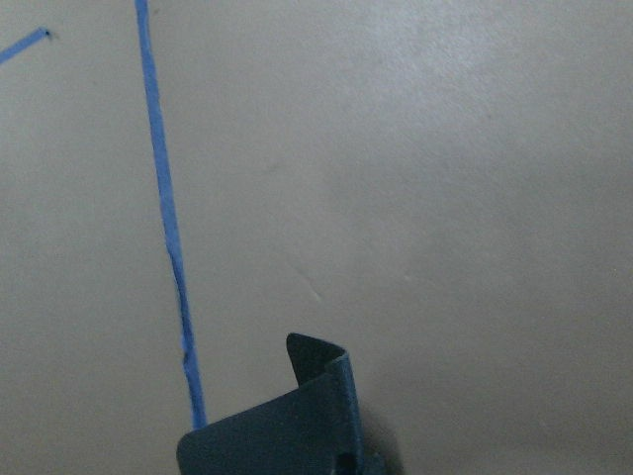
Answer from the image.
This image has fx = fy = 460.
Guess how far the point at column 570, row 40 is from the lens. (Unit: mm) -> 205
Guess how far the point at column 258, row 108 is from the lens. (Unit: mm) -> 263
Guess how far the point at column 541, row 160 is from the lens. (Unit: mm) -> 201
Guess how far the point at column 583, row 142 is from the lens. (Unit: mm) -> 196
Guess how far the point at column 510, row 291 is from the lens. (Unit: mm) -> 197
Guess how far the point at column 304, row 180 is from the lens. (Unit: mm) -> 244
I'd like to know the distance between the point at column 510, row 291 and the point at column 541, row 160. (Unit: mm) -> 59
